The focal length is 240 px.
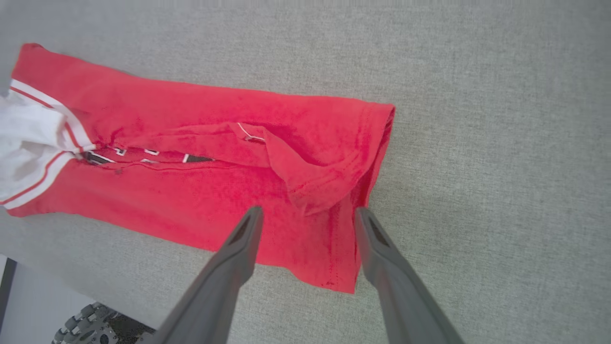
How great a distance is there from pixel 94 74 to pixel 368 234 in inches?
11.79

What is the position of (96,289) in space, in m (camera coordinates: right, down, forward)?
(-0.217, 0.123, 0.235)

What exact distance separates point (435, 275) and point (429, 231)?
1.12 inches

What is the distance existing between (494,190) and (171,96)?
0.255m

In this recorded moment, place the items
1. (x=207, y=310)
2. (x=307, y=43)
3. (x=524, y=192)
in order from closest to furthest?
(x=207, y=310)
(x=524, y=192)
(x=307, y=43)

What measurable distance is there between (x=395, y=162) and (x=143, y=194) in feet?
0.661

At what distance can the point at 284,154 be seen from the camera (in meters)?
0.144

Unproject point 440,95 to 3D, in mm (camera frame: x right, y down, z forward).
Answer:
(100, -56, 171)

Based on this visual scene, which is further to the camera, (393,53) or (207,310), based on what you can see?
(393,53)

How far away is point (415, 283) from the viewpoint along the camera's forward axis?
0.225 ft

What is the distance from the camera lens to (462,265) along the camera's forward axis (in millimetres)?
152

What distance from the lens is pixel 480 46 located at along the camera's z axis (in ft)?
0.569

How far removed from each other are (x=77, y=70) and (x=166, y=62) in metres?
0.098

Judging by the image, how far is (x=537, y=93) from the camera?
159 millimetres

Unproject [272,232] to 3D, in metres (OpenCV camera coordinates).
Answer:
(-0.023, 0.043, 0.167)

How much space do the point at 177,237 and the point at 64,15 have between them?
382mm

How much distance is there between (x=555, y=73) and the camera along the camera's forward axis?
160 mm

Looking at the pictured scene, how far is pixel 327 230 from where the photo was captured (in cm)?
15.8

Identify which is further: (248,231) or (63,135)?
(63,135)

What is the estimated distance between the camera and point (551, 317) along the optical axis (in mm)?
136

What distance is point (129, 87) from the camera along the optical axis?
209 millimetres

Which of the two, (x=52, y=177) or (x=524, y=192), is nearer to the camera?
(x=524, y=192)

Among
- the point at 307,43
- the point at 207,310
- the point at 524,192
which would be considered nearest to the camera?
the point at 207,310
